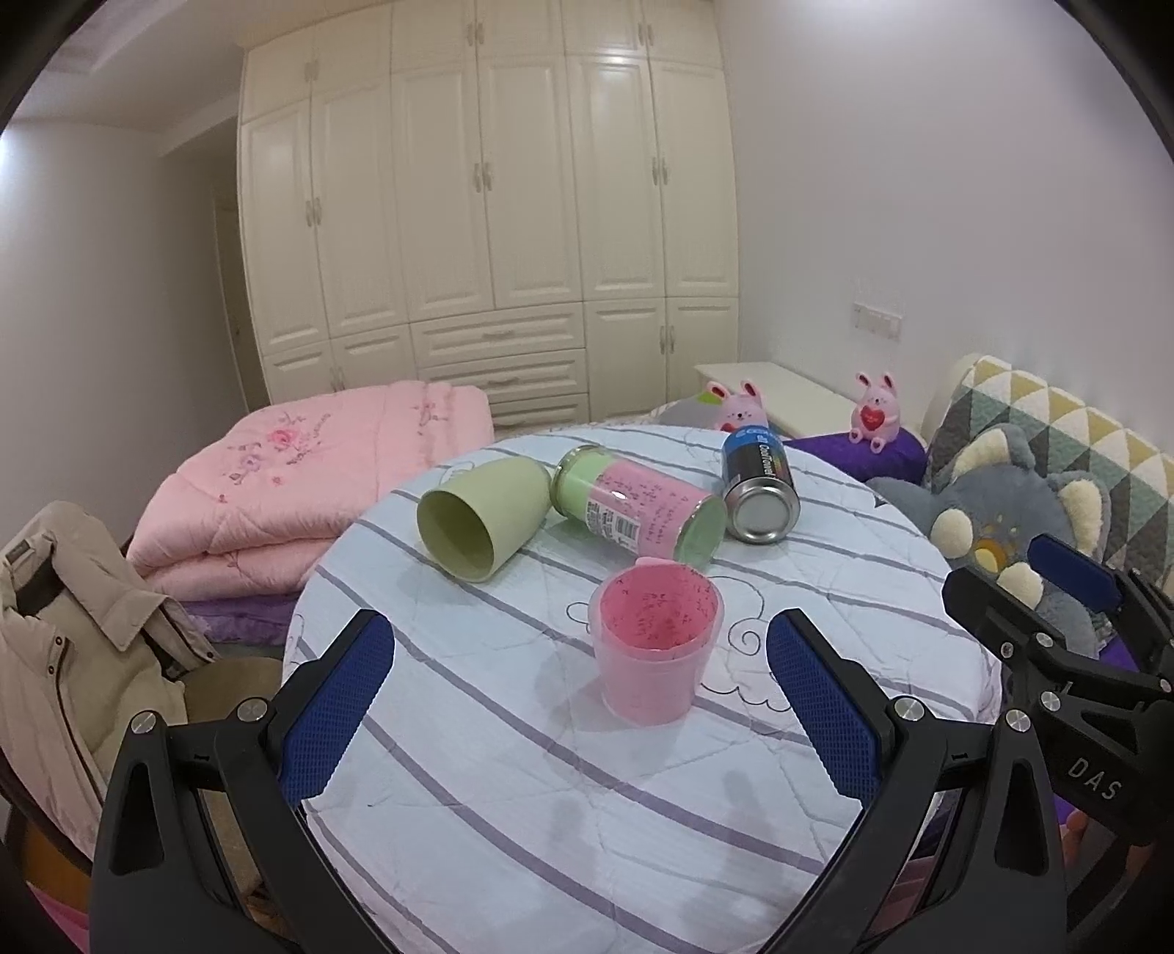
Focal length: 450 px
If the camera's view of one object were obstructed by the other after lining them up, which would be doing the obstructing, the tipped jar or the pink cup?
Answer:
the pink cup
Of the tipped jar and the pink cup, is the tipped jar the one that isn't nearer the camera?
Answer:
yes
